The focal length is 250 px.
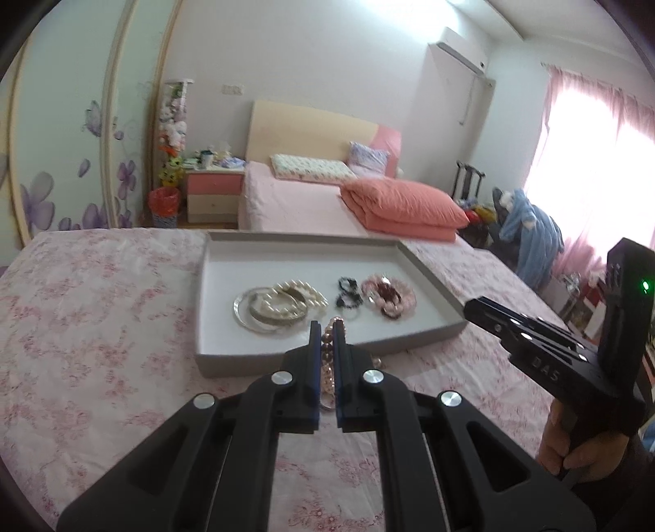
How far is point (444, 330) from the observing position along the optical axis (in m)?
0.275

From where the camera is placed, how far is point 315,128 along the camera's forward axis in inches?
77.94

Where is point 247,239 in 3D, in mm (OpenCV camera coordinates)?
(-115, -40, 349)

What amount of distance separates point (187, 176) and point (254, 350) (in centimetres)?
186.8

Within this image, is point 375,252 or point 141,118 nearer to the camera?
point 375,252

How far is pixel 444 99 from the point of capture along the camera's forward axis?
7.168ft

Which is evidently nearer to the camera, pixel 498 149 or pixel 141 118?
pixel 141 118

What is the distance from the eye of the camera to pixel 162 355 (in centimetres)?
19.1

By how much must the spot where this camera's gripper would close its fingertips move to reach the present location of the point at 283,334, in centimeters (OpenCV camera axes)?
(-4.5, 3.5, 12.2)

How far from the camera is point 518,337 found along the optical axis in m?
0.118

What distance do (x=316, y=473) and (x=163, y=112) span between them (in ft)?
7.222

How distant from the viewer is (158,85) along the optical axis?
1.291m

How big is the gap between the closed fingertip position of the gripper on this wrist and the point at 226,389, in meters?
0.124

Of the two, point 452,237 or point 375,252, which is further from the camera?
point 452,237

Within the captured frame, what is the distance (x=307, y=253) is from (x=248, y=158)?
6.255 feet

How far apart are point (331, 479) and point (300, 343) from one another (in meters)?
0.140

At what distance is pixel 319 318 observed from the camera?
285mm

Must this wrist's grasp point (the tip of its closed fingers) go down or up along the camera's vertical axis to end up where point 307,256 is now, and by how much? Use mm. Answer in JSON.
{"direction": "up", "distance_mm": 51}

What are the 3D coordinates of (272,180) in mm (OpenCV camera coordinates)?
(-386, -614, 1680)

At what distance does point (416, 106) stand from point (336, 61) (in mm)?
998

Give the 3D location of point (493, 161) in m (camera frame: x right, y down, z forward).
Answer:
(1.994, -1.260, 2.335)

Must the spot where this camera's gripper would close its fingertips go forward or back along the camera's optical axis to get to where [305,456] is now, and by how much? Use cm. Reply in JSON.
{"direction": "forward", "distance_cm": 2.2}

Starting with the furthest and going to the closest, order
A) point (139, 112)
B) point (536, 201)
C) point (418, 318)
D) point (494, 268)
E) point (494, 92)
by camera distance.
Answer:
point (494, 92) > point (536, 201) > point (139, 112) > point (494, 268) > point (418, 318)

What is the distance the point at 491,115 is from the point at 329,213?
2.722 m

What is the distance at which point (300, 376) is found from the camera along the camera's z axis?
0.256 feet

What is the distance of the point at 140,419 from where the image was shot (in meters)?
0.132

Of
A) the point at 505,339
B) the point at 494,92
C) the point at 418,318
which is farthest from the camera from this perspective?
the point at 494,92
